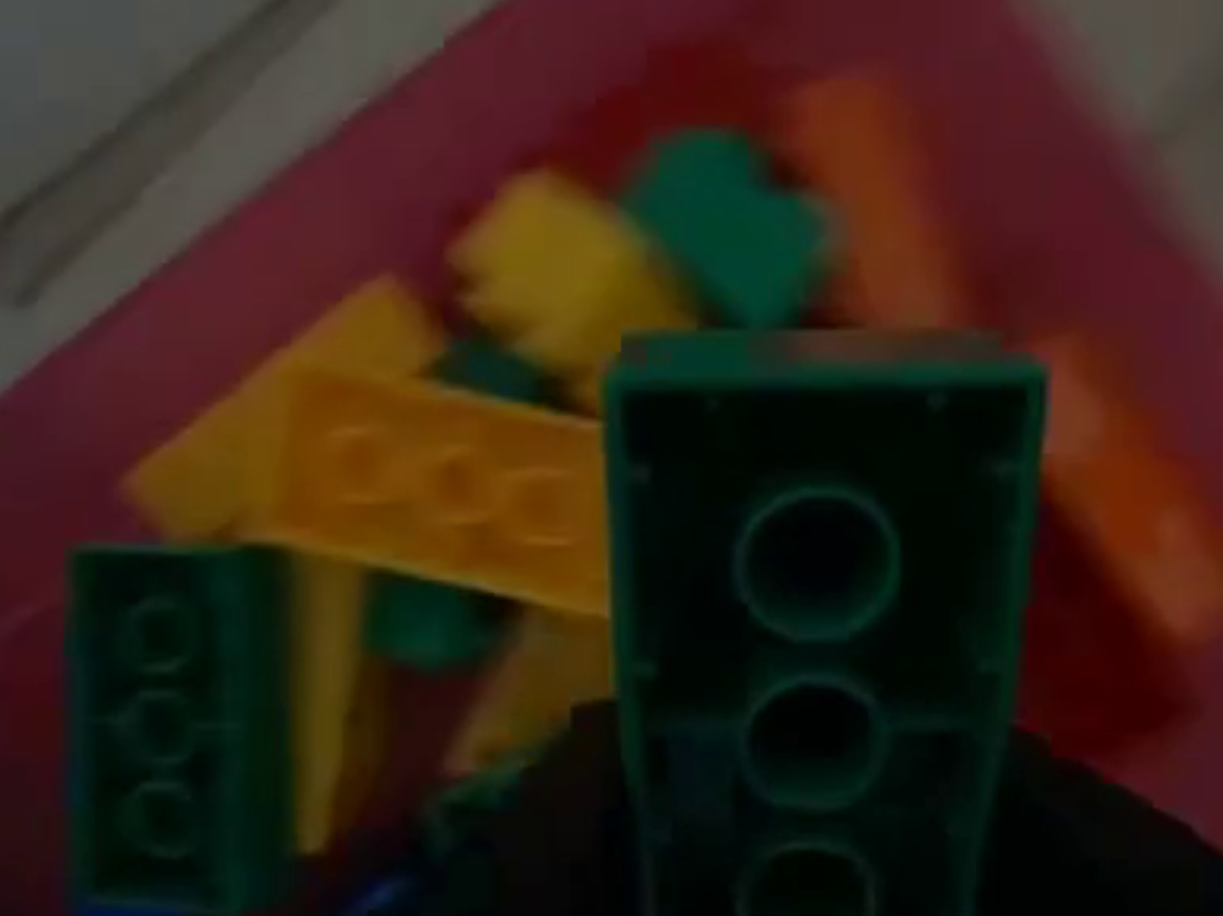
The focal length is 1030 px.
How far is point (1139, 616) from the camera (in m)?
0.20
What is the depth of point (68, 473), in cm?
23.1
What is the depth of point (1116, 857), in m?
0.07
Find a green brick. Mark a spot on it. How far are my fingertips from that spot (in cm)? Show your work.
Where the fingertips would meet: pixel (798, 756), depth ≈ 11.0 cm
Green brick: pixel (819, 454), depth ≈ 8.2 cm
Forward = object depth − fingertip depth = 8.2 − 11.0 = -2.8 cm
Right of the fingertips ≈ -0.1 cm
Down from the fingertips ≈ -2.9 cm
Straight-line distance = √(forward² + right² + down²) = √((-2.8)² + (-0.1)² + (-2.9)²) = 4.0 cm
